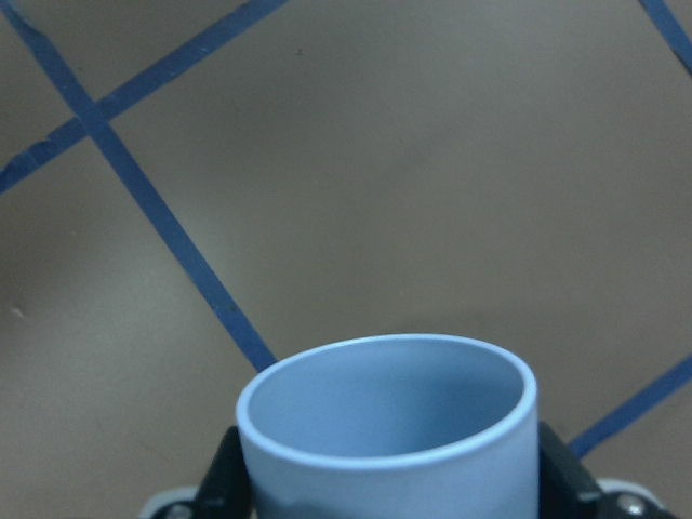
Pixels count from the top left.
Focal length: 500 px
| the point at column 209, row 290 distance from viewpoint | 22.4 cm. |
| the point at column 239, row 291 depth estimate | 22.4 cm. |
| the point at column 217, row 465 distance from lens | 12.4 cm. |
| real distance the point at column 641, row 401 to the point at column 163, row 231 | 23.2 cm. |
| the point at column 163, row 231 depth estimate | 22.3 cm. |
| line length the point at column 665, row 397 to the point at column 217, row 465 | 21.1 cm. |
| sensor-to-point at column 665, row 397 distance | 23.3 cm. |
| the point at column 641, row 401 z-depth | 23.2 cm. |
